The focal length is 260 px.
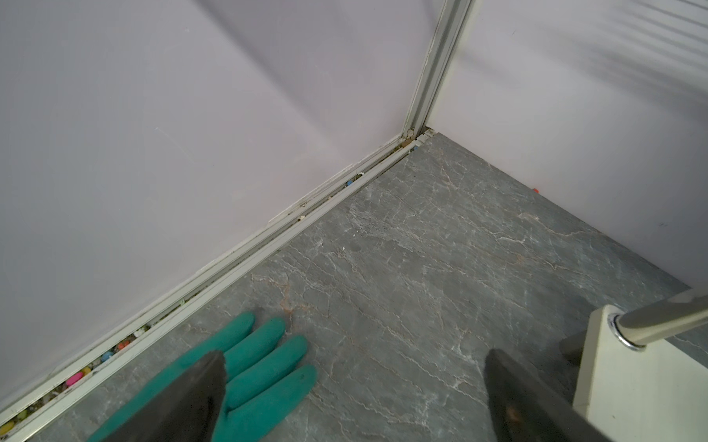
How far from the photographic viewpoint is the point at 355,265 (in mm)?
312

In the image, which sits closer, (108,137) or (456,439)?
(108,137)

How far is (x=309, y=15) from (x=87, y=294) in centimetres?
30.9

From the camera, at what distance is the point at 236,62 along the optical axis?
218mm

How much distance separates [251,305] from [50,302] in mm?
153

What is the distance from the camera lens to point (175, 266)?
0.928ft

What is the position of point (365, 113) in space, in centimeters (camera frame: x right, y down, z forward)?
(1.8, -15.6, 40.7)

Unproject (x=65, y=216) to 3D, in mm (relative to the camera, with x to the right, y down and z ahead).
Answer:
(-207, -3, 185)

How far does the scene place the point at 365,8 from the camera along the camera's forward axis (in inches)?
11.48

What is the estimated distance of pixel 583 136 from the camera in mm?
400

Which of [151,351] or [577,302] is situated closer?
[151,351]

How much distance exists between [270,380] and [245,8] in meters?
0.279

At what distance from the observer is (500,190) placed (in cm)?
44.0

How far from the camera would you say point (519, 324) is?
11.99 inches

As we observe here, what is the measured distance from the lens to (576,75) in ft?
1.226

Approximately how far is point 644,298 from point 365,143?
0.434 metres

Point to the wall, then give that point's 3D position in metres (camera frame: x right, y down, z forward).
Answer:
(621, 65), at (0.343, -0.187, 0.342)
